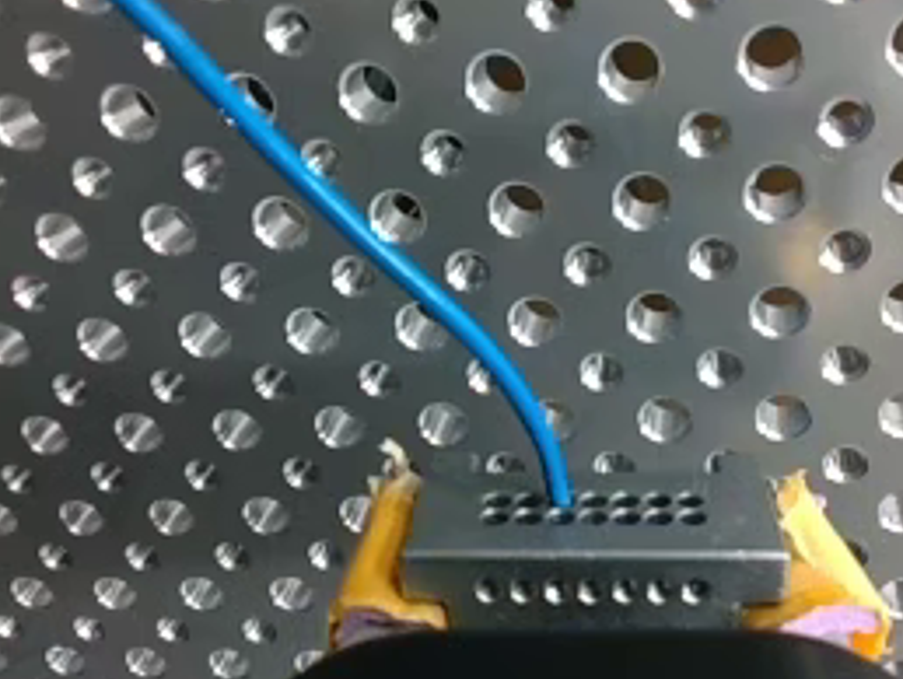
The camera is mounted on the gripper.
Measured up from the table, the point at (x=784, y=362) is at 0.0 centimetres.
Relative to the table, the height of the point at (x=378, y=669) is 9.8 centimetres.
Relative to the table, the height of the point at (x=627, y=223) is 0.0 centimetres.
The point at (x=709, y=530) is 6.3 centimetres above the table.
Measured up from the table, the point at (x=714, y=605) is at 6.8 centimetres.
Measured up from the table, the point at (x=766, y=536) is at 6.4 centimetres.
